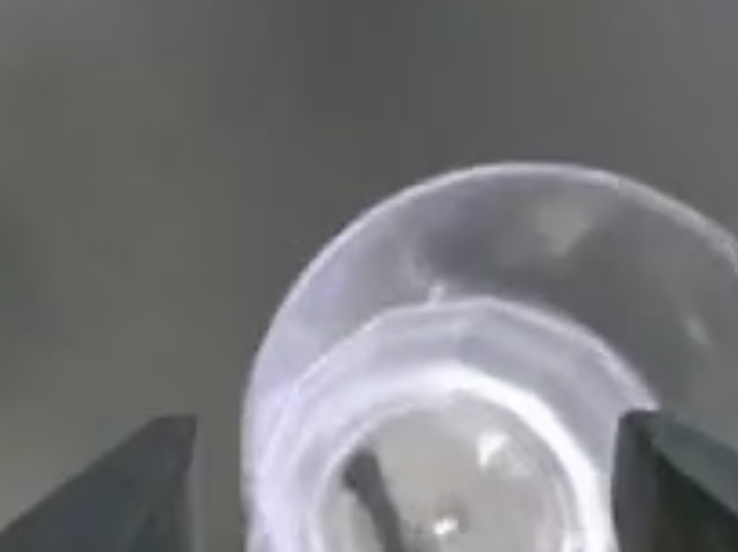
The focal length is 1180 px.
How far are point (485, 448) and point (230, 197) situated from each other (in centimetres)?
7.9

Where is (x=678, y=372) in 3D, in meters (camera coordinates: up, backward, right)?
(-0.013, -0.161, 0.042)

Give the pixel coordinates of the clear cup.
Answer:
(539, 470)

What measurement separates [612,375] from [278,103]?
103mm

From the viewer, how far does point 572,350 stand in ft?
0.558

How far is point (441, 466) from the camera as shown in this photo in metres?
0.187

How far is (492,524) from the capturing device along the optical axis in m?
0.186

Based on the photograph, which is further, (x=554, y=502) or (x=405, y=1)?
(x=405, y=1)

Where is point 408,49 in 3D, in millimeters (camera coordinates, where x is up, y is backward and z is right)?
(48, -250, 8)

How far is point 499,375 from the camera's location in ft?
0.583

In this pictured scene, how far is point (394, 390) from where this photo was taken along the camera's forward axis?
18.1 centimetres

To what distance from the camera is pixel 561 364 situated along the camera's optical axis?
0.565ft

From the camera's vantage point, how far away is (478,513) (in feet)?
0.612

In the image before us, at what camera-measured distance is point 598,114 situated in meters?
0.251

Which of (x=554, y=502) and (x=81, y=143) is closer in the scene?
(x=554, y=502)

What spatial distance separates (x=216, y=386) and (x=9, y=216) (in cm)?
5.3

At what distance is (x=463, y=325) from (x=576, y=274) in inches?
0.78
